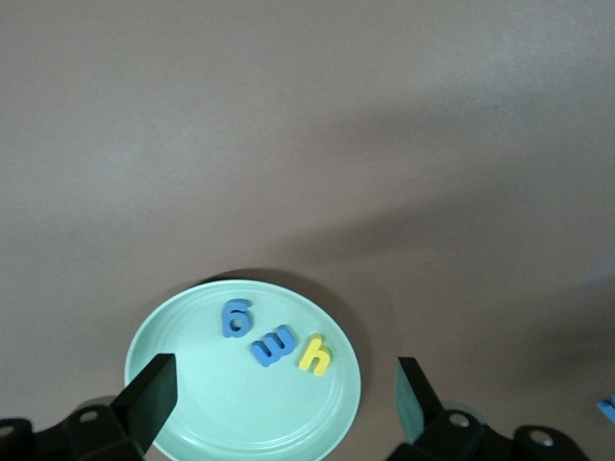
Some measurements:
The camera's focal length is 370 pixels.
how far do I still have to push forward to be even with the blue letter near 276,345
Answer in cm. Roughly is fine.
About 16 cm
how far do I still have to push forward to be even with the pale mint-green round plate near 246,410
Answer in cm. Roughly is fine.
About 17 cm
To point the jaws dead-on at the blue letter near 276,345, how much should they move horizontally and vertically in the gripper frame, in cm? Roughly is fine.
Left 2 cm, down 5 cm
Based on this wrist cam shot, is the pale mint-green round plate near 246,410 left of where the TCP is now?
Yes
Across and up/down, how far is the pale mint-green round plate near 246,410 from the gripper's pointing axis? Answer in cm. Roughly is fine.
Left 5 cm, down 12 cm
